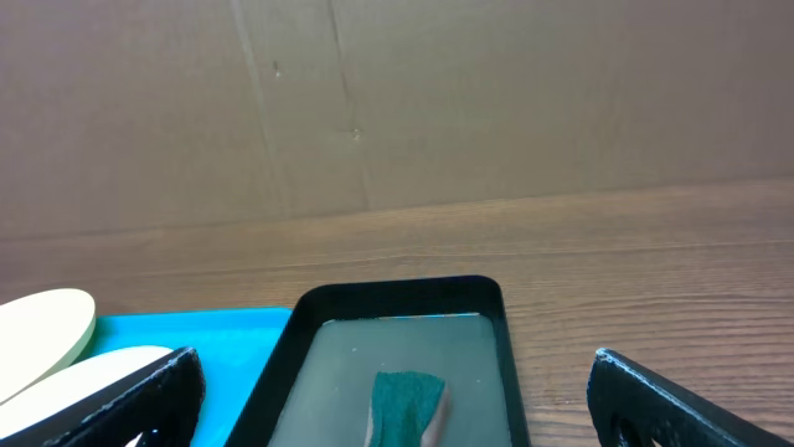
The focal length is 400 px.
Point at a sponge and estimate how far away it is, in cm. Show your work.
Pixel: (406, 404)
Opposite edges: (370, 409), (448, 409)
Apparent span = 448 - 370 = 78 px
Physical span ≈ 5.4 cm
Depth = focal length * physical span / apparent span = 400 * 5.4 / 78 = 27.7 cm
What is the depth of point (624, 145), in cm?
56.3
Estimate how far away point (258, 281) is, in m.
0.510
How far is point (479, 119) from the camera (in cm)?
57.5
